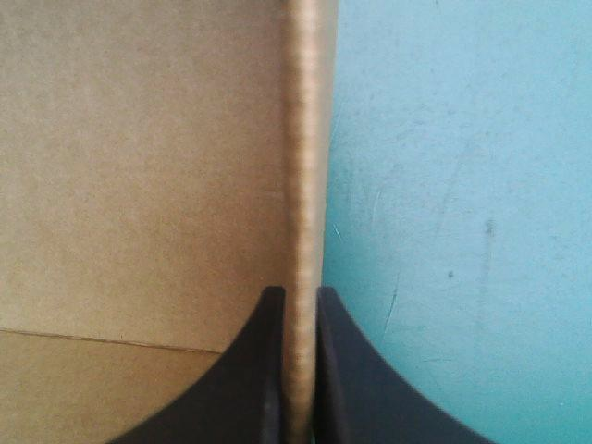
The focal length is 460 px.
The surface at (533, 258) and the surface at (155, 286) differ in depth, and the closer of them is the surface at (155, 286).
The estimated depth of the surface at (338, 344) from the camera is 89 millimetres.
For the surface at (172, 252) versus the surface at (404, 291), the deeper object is the surface at (404, 291).
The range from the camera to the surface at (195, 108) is 159 millimetres.
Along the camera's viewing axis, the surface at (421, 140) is 293 millimetres out.
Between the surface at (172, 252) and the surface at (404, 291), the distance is 173 millimetres.
